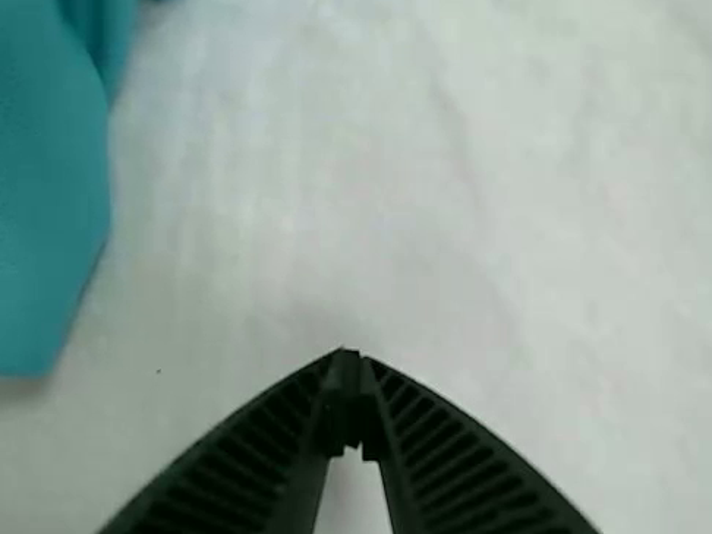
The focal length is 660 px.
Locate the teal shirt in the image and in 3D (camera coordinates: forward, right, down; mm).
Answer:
(10, 144), at (130, -65, -23)

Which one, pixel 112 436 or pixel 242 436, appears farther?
pixel 112 436

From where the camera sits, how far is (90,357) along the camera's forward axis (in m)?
0.154

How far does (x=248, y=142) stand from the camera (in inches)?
6.00

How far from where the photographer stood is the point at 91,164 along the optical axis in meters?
0.142

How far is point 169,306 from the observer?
15.1cm

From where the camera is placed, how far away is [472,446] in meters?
0.097

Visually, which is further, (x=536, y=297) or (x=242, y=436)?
(x=536, y=297)

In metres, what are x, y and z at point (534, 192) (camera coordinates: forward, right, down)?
(0.138, 0.037, -0.016)

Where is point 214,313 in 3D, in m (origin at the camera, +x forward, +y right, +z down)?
(0.149, -0.031, 0.010)

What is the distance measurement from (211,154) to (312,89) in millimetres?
27

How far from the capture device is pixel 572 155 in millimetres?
137

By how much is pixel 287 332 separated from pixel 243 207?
30mm

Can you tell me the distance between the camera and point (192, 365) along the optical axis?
0.150m

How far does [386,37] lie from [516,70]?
3.0 cm

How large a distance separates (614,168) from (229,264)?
86mm

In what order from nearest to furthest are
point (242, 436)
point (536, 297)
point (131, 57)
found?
point (242, 436), point (536, 297), point (131, 57)

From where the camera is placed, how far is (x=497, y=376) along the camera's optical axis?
0.136 meters
